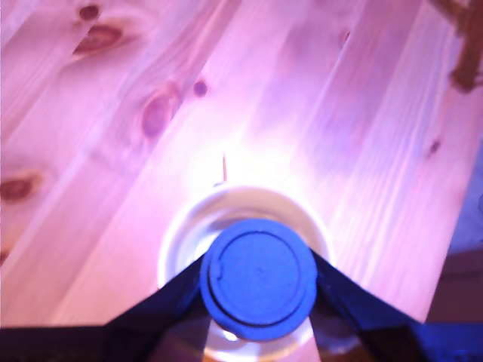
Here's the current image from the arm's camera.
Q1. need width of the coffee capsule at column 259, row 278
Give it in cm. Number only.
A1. 3.5

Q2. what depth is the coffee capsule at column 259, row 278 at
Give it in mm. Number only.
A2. 97

